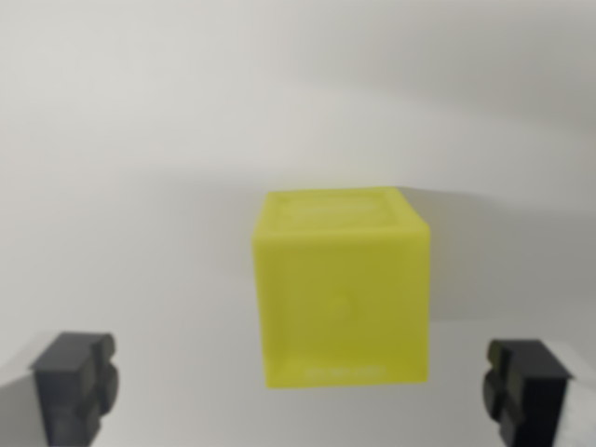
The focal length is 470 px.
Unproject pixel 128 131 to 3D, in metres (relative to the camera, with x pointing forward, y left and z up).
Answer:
(0.184, 0.069, 0.036)

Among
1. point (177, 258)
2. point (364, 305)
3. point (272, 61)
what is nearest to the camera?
point (364, 305)

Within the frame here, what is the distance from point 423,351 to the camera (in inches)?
6.07

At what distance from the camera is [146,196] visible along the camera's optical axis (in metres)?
0.19

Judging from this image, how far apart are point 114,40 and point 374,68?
0.317 ft

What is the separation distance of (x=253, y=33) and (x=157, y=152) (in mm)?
59

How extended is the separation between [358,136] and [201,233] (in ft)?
0.25

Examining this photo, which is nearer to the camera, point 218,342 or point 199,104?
point 199,104

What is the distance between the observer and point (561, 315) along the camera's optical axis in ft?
0.67

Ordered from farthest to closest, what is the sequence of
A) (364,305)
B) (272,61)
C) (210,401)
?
(210,401) → (272,61) → (364,305)

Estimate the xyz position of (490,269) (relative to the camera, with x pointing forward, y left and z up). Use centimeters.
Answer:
(19.9, -7.8, -1.9)

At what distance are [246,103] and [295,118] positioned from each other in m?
0.02

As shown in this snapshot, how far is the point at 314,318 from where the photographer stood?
0.15 m

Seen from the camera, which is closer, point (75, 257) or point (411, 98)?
point (411, 98)

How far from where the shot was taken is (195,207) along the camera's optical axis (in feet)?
0.63

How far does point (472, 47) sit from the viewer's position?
0.17 metres

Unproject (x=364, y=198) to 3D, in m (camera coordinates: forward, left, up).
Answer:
(0.175, -0.022, 0.010)

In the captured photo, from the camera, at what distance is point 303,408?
0.22 m

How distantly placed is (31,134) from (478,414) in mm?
226

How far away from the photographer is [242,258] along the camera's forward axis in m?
0.20

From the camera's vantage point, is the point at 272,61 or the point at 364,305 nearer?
the point at 364,305

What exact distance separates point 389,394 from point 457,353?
1.43 inches

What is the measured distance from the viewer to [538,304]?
0.20 m
